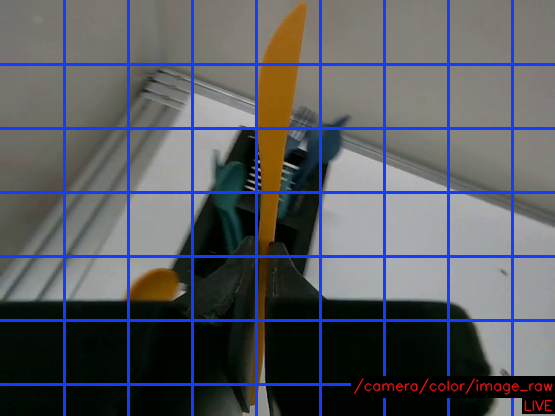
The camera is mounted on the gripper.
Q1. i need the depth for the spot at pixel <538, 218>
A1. 65.6 cm, roughly.

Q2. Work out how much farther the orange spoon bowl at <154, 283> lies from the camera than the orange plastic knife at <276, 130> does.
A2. The orange spoon bowl at <154, 283> sits 9.3 cm further back.

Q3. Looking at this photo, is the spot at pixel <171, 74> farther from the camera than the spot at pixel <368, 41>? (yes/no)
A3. yes

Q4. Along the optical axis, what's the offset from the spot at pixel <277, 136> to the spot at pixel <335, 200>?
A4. Close to 39.1 cm.

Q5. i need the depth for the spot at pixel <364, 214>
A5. The spot at pixel <364, 214> sits about 52.6 cm away.

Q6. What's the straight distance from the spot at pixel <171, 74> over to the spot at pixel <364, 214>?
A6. My estimate is 41.1 cm.

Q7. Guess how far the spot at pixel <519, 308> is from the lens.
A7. 51.3 cm from the camera.

